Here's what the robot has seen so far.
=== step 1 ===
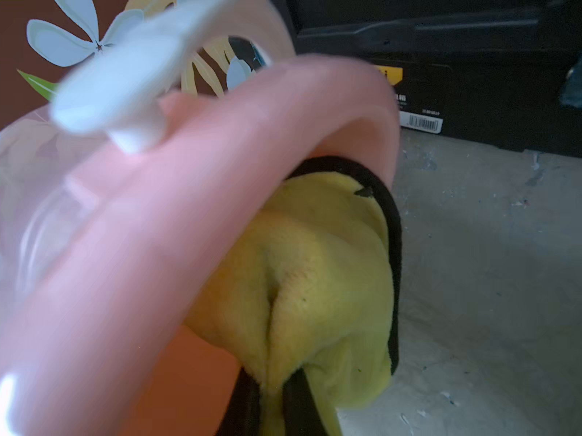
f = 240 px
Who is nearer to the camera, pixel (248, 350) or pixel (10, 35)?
Should be pixel (248, 350).
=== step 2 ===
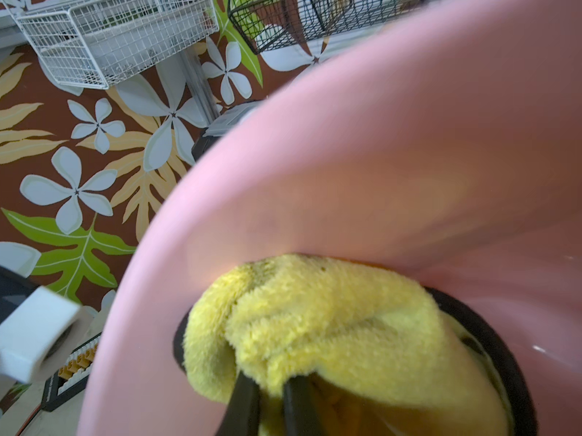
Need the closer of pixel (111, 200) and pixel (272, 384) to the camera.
Pixel (272, 384) is in front.
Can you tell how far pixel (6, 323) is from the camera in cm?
It's roughly 9.0 centimeters from the lens.
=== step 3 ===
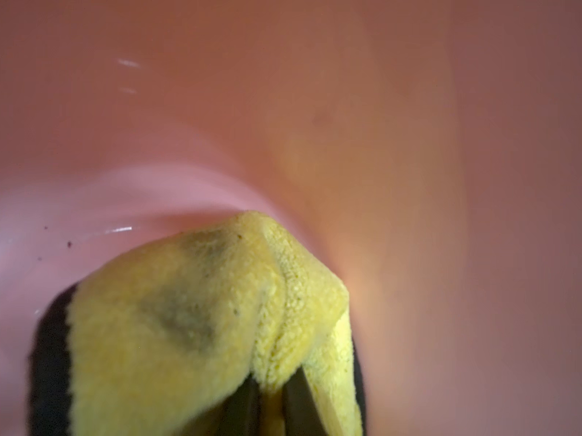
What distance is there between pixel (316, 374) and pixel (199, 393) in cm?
That's roughly 4.3 centimeters.
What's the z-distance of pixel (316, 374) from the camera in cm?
Pixel (316, 374) sits about 9.5 centimeters away.
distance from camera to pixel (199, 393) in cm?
Looks like 7.5 centimeters.
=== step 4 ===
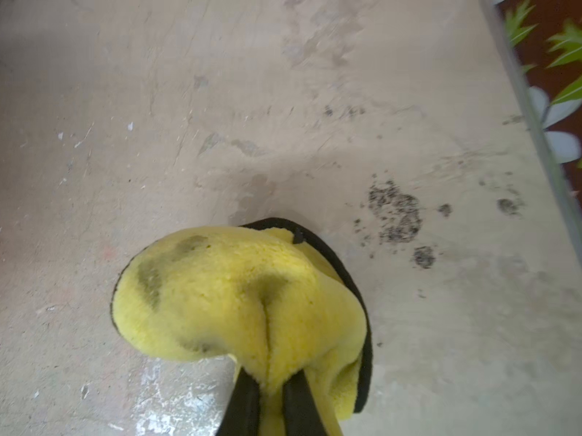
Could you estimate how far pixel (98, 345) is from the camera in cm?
The depth is 18.8 centimeters.
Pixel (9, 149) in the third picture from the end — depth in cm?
That's 33.9 centimeters.
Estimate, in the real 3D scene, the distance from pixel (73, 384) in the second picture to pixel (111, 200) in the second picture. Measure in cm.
31.1 centimeters
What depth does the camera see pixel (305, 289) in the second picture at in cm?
The camera is 7.4 centimeters from pixel (305, 289) in the second picture.
